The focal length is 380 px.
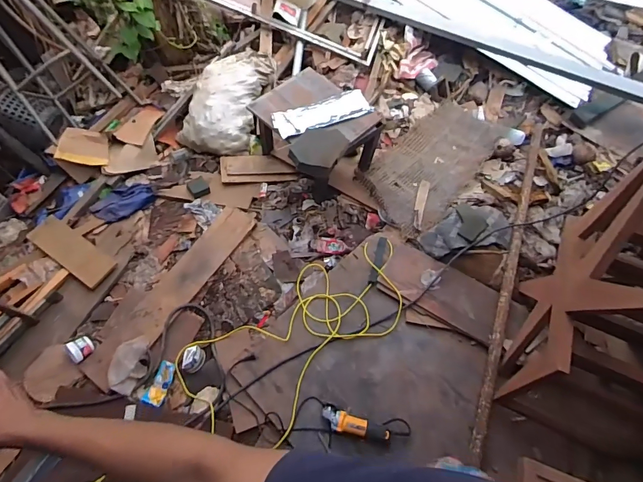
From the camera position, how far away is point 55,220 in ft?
6.252

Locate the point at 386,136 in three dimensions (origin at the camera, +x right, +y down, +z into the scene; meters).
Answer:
(0.395, -0.631, 2.298)

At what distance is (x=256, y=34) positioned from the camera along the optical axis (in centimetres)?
243.1

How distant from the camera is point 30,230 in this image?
6.161 feet

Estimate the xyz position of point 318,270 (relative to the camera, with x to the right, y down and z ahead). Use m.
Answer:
(-0.014, 0.137, 1.777)

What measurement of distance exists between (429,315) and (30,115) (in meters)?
2.180

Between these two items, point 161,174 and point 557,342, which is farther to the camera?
point 161,174

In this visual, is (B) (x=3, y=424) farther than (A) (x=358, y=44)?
No

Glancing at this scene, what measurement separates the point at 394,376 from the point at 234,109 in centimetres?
154.4

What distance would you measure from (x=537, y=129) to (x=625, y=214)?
4.525ft

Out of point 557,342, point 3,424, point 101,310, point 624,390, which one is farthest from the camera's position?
point 101,310

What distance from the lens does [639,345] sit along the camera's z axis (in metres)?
1.528

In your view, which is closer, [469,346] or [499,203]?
[469,346]

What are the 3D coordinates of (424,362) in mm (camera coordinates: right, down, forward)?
(429, 506, 1585)

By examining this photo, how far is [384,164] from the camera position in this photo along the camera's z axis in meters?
2.098

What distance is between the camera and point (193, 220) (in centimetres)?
189.7

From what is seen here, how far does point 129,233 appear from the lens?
74.87 inches

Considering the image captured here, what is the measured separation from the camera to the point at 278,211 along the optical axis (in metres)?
1.961

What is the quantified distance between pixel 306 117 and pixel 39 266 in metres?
1.417

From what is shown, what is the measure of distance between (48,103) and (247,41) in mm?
1197

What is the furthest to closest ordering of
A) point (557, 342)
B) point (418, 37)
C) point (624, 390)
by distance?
point (418, 37) > point (624, 390) > point (557, 342)

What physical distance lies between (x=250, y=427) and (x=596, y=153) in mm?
2304

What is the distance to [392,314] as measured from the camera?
64.63 inches
